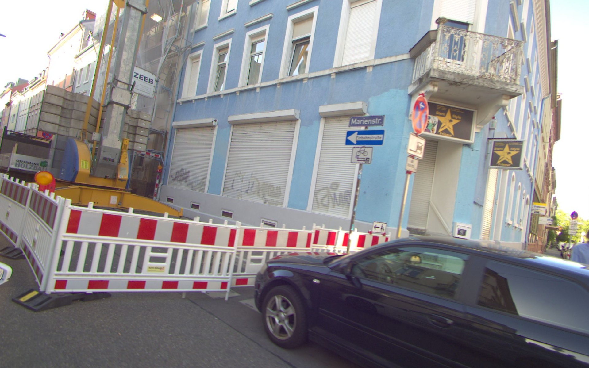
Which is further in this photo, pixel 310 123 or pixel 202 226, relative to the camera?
pixel 202 226

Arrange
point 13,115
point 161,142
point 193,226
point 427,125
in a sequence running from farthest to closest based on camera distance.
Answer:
1. point 13,115
2. point 161,142
3. point 193,226
4. point 427,125

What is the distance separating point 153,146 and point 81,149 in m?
6.48

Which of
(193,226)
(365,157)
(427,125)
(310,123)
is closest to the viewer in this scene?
(427,125)

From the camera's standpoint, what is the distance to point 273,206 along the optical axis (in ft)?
30.9

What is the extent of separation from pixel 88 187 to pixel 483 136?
11.0 m

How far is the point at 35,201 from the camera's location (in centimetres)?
427

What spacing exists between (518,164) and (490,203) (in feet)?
5.46

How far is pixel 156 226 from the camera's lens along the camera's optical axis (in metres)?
9.52

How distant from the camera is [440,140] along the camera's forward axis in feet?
27.1

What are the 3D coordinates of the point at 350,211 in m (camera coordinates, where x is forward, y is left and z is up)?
(7.66, -1.39, -0.46)

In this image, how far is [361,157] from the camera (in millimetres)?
5563

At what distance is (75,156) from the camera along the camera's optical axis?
29.8 ft

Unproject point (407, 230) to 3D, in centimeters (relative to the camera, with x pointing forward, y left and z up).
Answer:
(694, -255, -85)

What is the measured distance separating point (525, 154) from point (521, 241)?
42.7 feet

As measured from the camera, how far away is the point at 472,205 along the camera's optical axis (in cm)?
713

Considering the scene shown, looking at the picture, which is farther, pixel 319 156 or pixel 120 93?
pixel 120 93

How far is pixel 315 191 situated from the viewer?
845 centimetres

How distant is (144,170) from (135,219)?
668cm

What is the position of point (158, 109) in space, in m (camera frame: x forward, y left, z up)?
(15.88, 7.22, 4.19)

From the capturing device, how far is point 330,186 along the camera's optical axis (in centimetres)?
815

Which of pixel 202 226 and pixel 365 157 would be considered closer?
pixel 365 157

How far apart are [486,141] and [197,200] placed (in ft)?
32.7
